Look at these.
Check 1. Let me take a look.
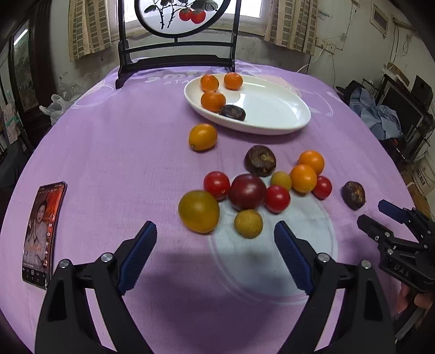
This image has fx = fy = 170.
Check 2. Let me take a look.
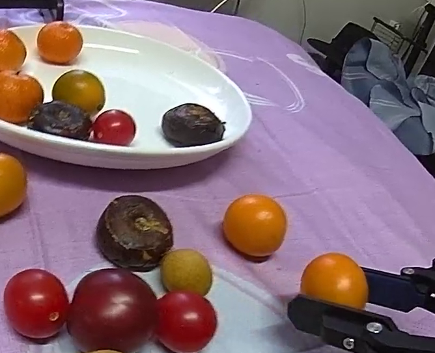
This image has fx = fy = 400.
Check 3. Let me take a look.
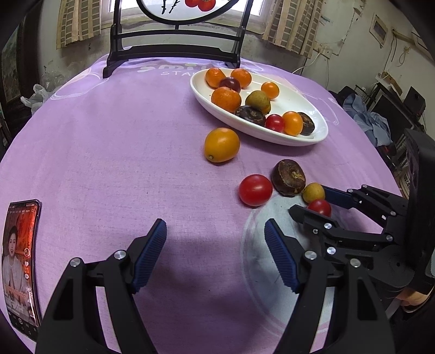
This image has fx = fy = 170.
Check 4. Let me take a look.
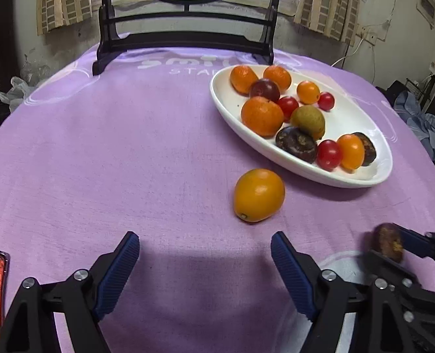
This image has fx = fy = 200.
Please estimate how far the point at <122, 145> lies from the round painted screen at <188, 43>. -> roughly 30.2 centimeters
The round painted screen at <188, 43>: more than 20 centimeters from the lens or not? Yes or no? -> yes
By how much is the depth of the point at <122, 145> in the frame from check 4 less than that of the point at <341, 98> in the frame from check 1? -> 74.0 centimeters
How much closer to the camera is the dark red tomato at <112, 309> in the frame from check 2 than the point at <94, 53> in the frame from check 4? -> 22.5 centimeters
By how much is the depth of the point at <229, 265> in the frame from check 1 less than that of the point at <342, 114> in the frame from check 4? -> 13.6 centimeters
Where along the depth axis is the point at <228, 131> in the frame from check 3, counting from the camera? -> roughly 17.0 centimeters
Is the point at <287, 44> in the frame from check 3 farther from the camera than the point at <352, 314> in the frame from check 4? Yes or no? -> yes
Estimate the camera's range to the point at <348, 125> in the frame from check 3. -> roughly 35.9 centimeters
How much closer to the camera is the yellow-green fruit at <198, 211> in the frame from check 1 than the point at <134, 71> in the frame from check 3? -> 16.7 centimeters
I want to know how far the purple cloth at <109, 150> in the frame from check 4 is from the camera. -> roughly 17.4 centimeters
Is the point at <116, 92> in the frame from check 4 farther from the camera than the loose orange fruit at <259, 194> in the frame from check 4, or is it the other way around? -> the point at <116, 92> in the frame from check 4
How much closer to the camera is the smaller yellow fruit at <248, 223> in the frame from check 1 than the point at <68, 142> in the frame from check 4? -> 2.6 centimeters
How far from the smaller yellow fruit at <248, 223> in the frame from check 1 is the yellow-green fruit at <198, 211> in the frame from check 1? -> roughly 4.7 centimeters
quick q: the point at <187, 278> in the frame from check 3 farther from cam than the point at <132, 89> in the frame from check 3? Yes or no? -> no
